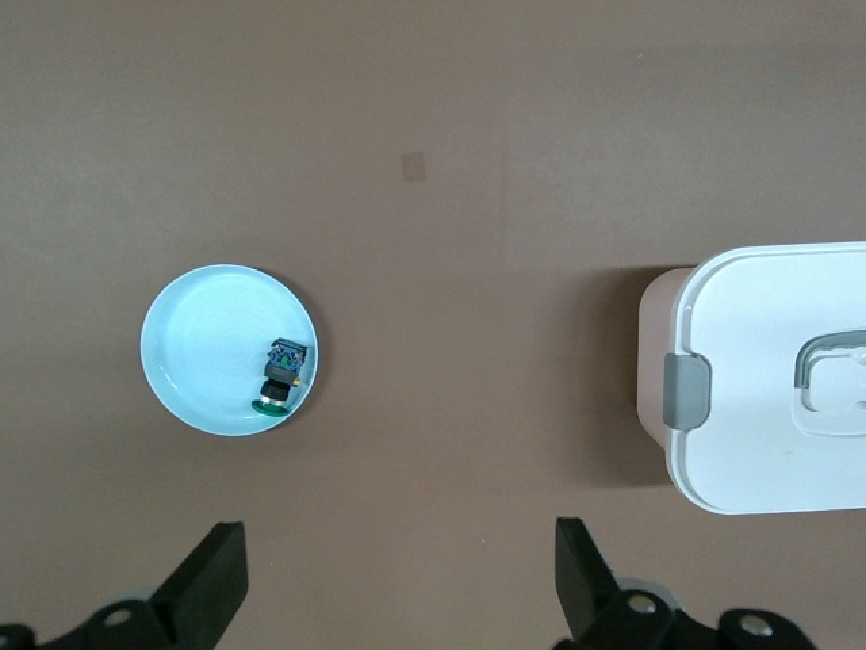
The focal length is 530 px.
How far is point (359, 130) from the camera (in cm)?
54.0
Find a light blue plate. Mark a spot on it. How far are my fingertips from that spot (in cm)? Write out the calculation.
Where the fingertips would meet: at (404, 529), depth ≈ 16.4 cm
Light blue plate: at (211, 325), depth ≈ 56.3 cm
Forward = object depth − fingertip depth = 56.3 − 16.4 = 39.9 cm
Right of the fingertips ≈ -23.3 cm
Down from the fingertips ≈ -6.8 cm
Straight-line distance = √(forward² + right² + down²) = √(39.9² + (-23.3)² + (-6.8)²) = 46.7 cm
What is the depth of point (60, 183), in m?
0.537
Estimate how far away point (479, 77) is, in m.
0.537
